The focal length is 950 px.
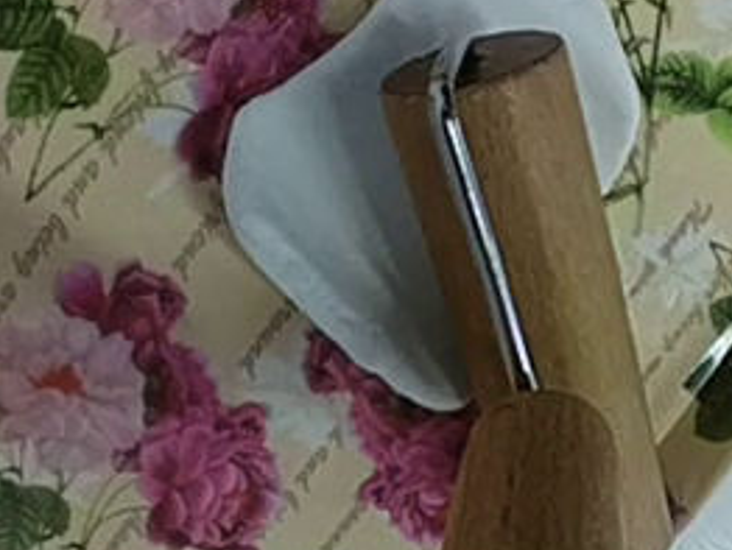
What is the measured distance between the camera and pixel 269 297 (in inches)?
6.90

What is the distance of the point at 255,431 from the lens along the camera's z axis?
18.2 cm

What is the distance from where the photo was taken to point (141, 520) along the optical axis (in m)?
0.182

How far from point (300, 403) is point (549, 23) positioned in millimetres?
85

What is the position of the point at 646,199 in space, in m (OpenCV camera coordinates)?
(0.057, -0.016, 0.188)

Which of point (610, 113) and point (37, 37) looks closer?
point (37, 37)

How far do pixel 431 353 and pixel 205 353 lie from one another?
4.2cm

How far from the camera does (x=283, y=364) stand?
0.179 metres

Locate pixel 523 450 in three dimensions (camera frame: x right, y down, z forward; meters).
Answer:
(0.020, 0.023, 0.121)

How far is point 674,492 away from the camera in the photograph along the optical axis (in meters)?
0.204

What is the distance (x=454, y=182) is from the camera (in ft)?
0.440

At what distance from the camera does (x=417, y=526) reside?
0.648ft

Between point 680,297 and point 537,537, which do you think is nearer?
point 537,537

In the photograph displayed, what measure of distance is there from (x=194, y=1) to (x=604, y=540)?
0.109 m

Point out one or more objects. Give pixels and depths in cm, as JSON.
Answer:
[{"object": "dumpling wrapper", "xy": [331, 194], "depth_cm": 16.5}]

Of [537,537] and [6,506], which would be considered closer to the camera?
[537,537]

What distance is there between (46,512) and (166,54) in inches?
3.56

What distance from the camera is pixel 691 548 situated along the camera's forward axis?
0.224 m
